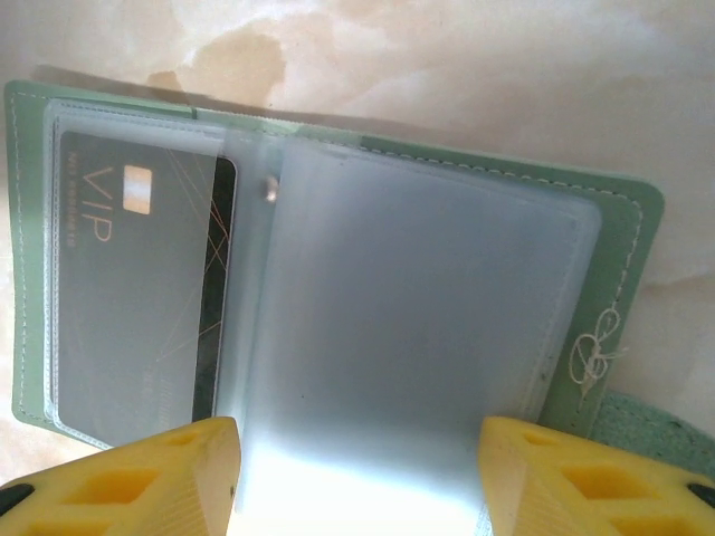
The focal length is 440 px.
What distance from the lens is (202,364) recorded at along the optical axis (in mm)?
111

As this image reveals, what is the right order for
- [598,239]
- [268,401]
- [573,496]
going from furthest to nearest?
[268,401], [598,239], [573,496]

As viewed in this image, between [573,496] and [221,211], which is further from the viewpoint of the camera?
[221,211]

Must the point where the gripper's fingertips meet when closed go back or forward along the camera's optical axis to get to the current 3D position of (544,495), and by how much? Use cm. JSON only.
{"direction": "back", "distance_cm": 3.0}

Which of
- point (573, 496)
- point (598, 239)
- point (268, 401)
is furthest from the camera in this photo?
point (268, 401)

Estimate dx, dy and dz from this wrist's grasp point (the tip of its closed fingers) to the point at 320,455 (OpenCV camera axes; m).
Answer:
(-0.010, 0.009, 0.014)

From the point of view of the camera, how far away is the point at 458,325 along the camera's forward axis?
9.1 centimetres

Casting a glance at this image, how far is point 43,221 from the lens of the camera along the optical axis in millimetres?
121

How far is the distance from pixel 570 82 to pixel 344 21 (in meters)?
0.05

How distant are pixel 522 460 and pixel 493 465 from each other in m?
0.02

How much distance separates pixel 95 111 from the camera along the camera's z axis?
10.9 cm

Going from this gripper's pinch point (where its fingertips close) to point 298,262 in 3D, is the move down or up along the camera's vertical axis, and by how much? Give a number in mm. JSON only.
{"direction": "up", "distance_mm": 37}

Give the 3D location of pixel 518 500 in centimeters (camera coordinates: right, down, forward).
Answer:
(2.7, 3.8, 7.3)

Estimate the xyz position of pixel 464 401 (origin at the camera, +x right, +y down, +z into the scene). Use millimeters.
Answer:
(23, 28, 94)

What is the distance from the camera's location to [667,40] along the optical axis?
0.250 feet

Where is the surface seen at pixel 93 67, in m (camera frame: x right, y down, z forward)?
(-0.072, -0.056, 0.118)

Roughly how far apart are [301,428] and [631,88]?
0.327 feet

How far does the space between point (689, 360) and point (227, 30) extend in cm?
12.2

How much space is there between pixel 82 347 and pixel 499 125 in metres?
0.12

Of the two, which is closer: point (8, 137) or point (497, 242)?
point (497, 242)

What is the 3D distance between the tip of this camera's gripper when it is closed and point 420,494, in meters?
0.02

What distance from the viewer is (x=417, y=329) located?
0.308 ft

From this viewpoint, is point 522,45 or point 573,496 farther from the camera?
point 522,45

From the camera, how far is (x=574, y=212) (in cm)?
8.2

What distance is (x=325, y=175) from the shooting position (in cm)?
9.3

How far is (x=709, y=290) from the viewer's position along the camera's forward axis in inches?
3.14
